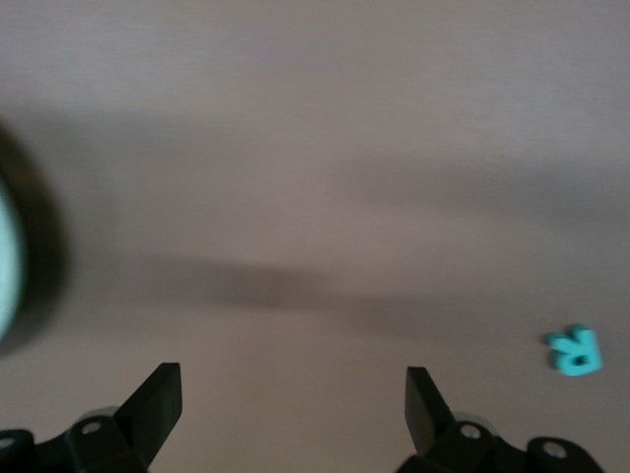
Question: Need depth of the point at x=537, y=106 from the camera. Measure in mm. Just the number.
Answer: 219

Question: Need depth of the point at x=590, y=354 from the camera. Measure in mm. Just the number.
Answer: 259

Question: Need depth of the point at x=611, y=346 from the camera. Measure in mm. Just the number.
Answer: 265

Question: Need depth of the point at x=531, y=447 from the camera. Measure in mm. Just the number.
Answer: 97

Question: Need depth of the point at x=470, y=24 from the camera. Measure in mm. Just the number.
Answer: 206

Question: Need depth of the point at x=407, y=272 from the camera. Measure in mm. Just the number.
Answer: 249

